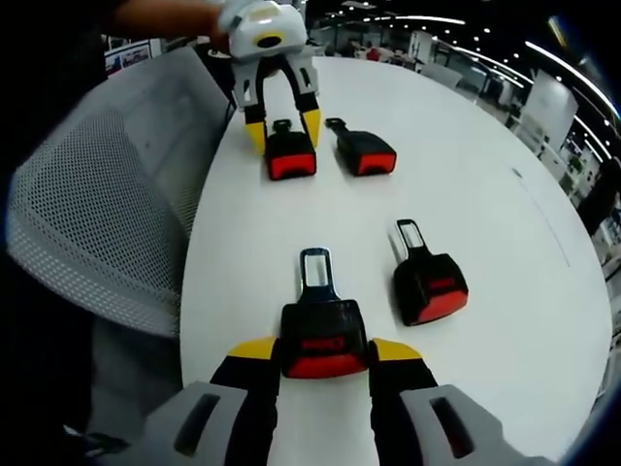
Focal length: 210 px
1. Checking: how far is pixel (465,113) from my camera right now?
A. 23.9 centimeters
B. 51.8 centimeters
B.
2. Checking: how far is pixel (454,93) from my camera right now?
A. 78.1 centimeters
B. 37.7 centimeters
A.
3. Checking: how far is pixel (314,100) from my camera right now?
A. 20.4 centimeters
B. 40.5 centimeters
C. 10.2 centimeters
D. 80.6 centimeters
A.
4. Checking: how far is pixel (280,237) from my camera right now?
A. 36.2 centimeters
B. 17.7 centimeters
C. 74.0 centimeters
B.
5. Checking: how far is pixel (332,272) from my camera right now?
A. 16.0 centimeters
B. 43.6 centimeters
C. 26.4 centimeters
A.
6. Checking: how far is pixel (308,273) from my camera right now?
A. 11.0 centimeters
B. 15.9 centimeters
B.
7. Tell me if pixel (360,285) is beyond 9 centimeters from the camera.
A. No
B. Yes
B.
